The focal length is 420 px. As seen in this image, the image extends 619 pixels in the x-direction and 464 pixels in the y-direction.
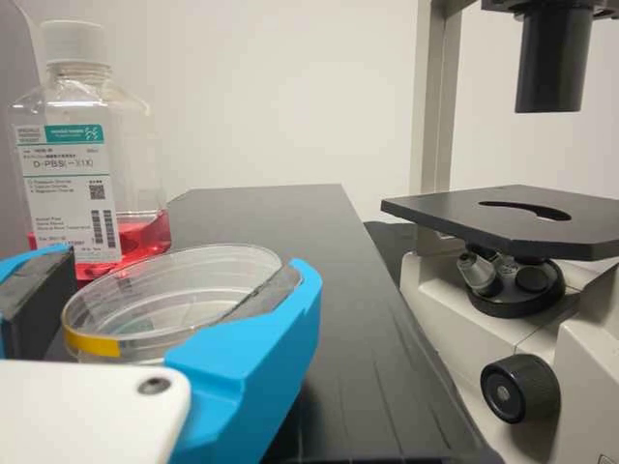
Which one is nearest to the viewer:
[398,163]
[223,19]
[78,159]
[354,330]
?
[354,330]

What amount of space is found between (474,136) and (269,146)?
0.46 m

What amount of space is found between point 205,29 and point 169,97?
0.529 feet

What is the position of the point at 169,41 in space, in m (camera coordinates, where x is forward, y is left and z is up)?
(0.897, 0.297, 0.403)

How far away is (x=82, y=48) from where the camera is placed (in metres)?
0.26

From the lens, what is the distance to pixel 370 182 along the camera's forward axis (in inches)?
40.36

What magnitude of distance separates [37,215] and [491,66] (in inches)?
35.64

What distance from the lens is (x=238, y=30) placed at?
906mm

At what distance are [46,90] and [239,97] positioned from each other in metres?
0.72

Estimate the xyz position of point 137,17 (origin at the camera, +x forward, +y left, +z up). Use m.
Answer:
(0.880, 0.357, 0.442)

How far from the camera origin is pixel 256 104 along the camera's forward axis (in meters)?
0.95

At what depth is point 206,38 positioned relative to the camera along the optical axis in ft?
2.96

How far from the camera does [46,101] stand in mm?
253

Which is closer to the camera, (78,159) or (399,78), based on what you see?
(78,159)

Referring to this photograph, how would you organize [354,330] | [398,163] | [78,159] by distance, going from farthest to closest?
[398,163]
[78,159]
[354,330]

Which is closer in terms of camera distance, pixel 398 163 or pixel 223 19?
pixel 223 19

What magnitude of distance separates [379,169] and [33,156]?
0.84 meters

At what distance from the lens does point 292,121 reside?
96.0cm

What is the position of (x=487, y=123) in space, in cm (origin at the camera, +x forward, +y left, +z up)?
(92.7, -38.8, 23.7)

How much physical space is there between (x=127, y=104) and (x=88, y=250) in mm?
96

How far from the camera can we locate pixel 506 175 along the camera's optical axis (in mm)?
962

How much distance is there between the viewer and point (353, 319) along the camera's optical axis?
7.50 inches

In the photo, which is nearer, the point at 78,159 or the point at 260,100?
the point at 78,159
